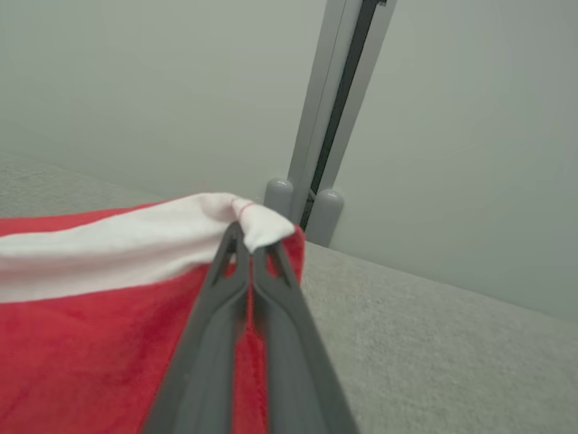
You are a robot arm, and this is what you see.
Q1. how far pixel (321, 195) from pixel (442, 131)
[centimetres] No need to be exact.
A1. My estimate is 16 cm.

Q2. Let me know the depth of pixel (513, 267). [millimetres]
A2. It's about 490 mm away.

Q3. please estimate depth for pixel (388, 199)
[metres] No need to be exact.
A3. Maybe 0.48 m.

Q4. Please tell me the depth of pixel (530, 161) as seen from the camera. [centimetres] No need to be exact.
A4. Close to 42 cm.

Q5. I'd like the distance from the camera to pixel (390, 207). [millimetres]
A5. Roughly 486 mm.

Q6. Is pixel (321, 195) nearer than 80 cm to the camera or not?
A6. yes

